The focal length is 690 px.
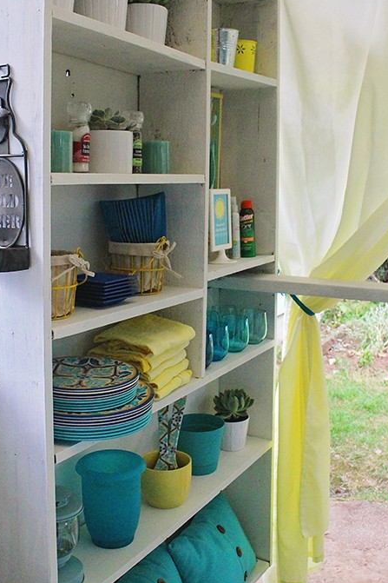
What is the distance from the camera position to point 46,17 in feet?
3.83

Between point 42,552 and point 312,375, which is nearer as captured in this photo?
point 42,552

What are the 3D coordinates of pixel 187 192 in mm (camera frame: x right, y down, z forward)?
(-17, -248, 1712)

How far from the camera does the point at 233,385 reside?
7.50ft

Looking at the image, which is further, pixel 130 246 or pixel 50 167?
pixel 130 246

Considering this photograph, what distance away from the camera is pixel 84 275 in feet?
4.99

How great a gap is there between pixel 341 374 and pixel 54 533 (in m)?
3.23

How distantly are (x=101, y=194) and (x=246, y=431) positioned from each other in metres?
0.90

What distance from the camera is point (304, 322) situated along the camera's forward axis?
2098mm

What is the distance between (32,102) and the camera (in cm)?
120

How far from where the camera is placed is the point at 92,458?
1.69 metres

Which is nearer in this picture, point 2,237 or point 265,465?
point 2,237

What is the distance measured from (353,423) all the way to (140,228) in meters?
2.56

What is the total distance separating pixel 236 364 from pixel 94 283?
2.12ft

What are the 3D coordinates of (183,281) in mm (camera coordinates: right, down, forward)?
(-26, -27, 1730)

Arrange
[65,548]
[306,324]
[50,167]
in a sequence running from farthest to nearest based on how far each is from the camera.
[306,324], [65,548], [50,167]

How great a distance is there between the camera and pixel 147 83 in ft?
5.76

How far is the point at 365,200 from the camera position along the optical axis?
203cm

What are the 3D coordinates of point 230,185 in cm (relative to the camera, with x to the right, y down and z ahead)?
(12, -34, 221)

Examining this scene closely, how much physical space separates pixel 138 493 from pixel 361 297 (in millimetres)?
801

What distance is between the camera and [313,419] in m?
2.11

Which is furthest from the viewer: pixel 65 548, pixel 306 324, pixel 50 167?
pixel 306 324

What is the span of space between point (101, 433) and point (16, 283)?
337mm
